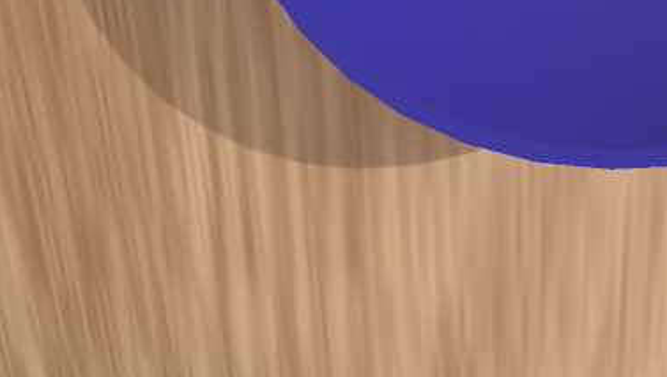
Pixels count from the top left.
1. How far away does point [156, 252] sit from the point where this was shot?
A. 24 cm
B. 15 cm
B
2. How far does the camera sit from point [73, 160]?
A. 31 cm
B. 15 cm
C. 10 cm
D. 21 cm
B
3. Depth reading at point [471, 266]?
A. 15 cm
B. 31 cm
A
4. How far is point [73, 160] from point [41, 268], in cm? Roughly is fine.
3 cm
